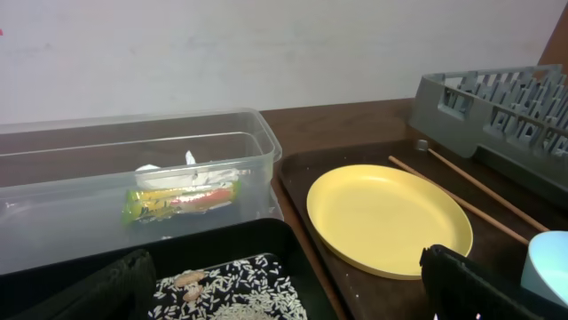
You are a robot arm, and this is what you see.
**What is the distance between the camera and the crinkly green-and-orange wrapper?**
~0.257 m.

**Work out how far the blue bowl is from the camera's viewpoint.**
~0.275 m.

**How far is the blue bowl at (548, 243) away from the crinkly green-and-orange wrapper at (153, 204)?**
~0.375 m.

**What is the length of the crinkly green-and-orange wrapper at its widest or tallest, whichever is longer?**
~0.097 m.

